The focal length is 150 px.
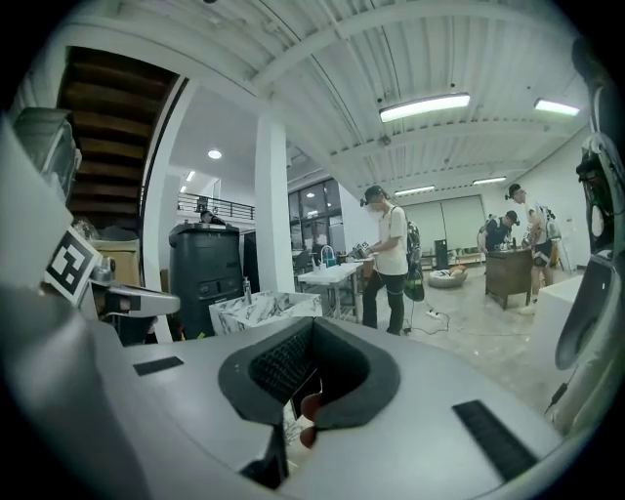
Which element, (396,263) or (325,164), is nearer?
(396,263)

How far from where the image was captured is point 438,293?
235.9cm

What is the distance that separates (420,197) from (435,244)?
176.1cm

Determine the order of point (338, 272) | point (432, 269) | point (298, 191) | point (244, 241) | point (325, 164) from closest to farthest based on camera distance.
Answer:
point (244, 241) < point (338, 272) < point (325, 164) < point (432, 269) < point (298, 191)

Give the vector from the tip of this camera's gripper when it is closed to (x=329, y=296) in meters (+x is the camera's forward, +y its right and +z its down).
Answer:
(1.883, 0.225, 0.686)

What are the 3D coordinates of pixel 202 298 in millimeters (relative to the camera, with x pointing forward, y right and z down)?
(900, -818, 403)

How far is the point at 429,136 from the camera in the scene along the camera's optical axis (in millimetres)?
1742

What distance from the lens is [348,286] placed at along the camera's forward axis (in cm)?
231.0

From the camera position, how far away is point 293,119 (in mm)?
1725

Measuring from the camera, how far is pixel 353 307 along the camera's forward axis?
1.995 metres

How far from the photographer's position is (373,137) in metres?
2.149

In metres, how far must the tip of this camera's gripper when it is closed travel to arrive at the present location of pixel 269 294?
1.017

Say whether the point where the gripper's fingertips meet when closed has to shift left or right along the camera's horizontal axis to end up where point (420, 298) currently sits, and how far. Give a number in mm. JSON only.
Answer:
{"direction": "right", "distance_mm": 1151}

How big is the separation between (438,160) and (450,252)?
3.201 metres

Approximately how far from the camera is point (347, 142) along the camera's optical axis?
231.6 centimetres

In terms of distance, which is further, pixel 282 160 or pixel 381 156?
pixel 381 156

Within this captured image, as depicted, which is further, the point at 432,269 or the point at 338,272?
the point at 432,269

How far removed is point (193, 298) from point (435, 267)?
6.247 meters

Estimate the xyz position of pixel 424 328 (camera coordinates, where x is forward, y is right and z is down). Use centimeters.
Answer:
(141.9, 135.4, 104.7)

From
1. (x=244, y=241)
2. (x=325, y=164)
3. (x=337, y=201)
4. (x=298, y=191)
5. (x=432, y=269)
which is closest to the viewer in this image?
(x=244, y=241)

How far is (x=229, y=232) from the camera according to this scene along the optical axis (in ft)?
3.875

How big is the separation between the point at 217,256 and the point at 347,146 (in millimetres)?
2749

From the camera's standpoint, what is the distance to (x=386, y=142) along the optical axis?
175.8cm

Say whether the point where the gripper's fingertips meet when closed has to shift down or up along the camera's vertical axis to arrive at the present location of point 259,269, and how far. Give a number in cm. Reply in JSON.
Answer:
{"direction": "down", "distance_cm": 17.8}

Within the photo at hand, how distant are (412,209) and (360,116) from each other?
4.372m

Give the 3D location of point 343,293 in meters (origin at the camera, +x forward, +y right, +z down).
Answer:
(2.356, 0.485, 0.829)

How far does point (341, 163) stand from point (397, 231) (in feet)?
7.241
